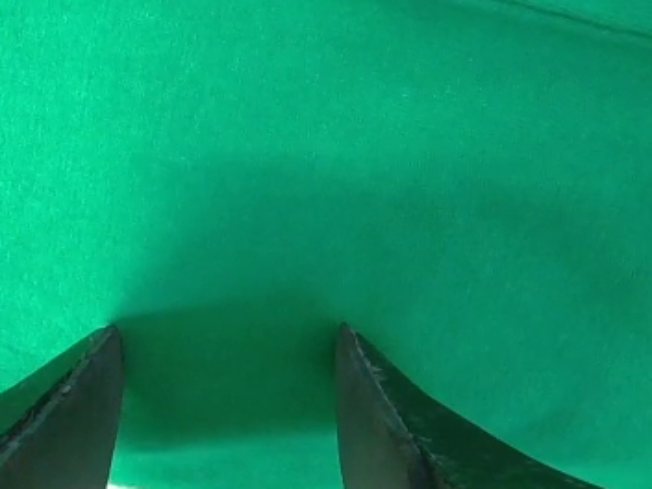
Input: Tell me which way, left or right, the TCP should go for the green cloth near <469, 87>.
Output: right
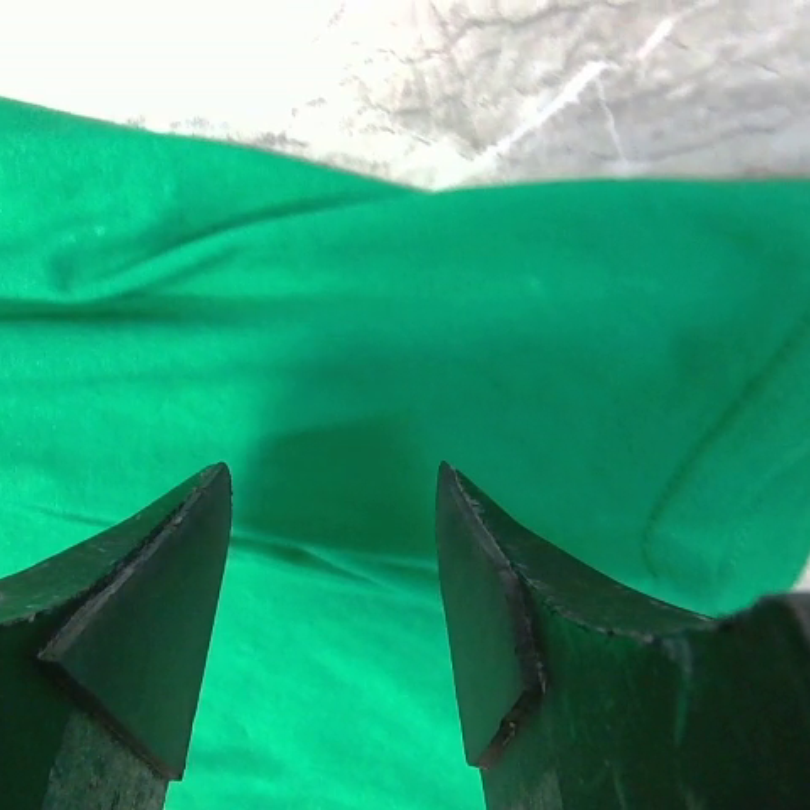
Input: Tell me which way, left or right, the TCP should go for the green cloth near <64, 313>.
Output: left
